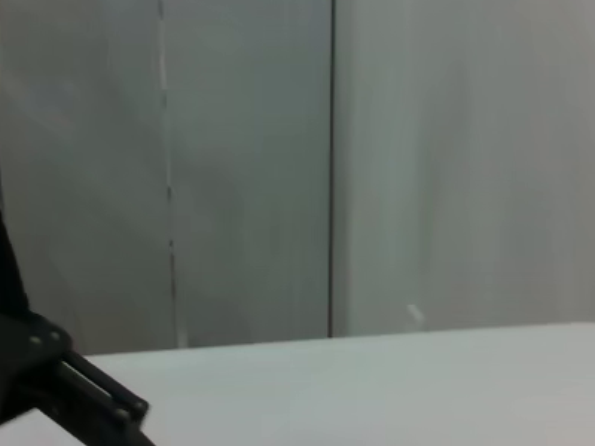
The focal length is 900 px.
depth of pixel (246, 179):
6.9 ft.
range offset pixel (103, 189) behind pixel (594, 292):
3.1 ft.
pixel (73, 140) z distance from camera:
6.6 ft.
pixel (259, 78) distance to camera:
6.7 ft.
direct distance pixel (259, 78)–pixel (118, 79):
1.0 ft.
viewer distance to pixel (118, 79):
6.5 ft.
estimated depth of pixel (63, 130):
6.6 ft.
